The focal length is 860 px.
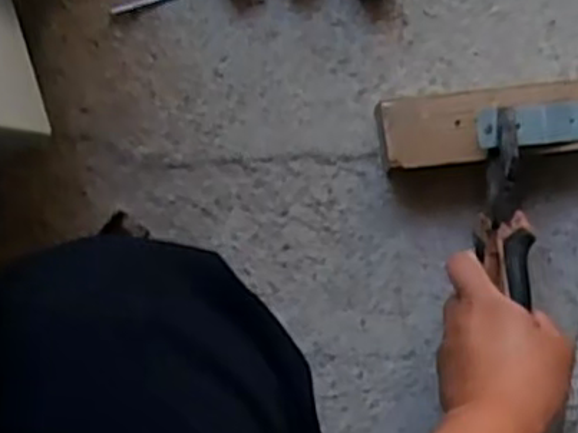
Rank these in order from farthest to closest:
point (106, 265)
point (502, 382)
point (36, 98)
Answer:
point (36, 98) > point (502, 382) > point (106, 265)

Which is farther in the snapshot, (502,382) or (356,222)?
(356,222)

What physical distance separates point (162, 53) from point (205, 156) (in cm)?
7.8

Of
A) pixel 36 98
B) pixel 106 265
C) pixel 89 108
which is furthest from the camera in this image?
pixel 89 108

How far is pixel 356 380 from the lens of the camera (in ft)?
2.03

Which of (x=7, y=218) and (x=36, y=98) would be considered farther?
(x=7, y=218)

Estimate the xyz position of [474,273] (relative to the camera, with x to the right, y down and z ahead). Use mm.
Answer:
(117, 36, 543)

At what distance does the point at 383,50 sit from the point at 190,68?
137mm

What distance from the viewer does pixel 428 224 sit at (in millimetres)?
608

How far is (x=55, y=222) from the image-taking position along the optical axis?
2.001 ft

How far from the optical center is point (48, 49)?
1.961 feet

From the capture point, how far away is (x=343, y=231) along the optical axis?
61.3 cm

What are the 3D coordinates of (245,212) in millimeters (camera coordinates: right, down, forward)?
(-30, -3, 607)

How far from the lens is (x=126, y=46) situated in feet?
1.96

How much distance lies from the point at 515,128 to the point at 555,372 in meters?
0.16

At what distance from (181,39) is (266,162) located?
0.341 feet

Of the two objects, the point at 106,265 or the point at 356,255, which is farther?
the point at 356,255

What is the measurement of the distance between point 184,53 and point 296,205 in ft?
0.43

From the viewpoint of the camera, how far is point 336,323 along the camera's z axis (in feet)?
2.02

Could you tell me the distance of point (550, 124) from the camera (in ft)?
1.85

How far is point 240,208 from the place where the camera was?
1.989 feet

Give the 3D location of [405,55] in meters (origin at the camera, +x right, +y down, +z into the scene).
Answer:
(0.082, -0.114, 0.603)

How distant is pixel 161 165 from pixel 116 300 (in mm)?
235
